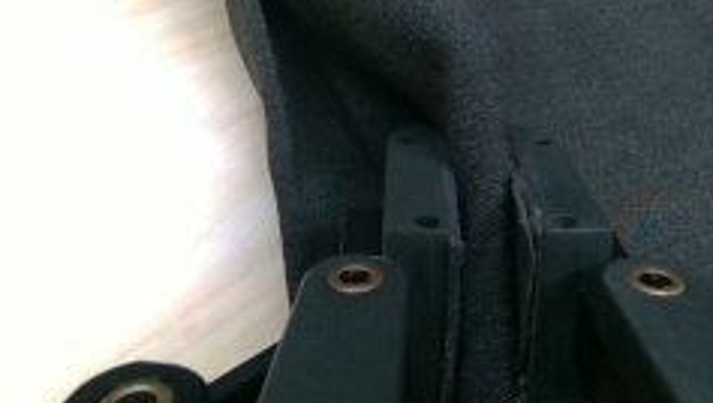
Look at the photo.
Measured from the camera, the point at x=479, y=97 is 9.7 cm away.
The point at x=1, y=70 lies at roughly 14.3 cm from the camera.
The point at x=154, y=136 sits 13.9 cm from the camera.
The depth of the point at x=443, y=269 is 7.8 cm.
